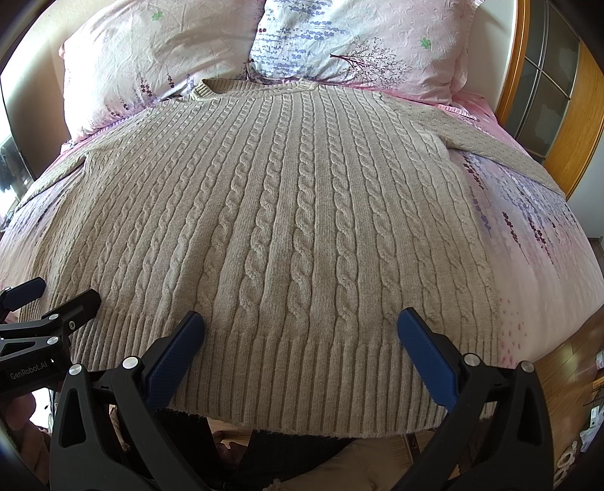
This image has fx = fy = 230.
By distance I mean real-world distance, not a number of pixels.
Length of the straight line joining the spot at x=394, y=73 and the spot at x=170, y=100? Tell me briefly. Straight line: 42.5cm.
quick q: the spot at x=318, y=158 under 30cm from the cam? Yes.
depth of the spot at x=324, y=104
Tell me briefly. 28.8cm, roughly.
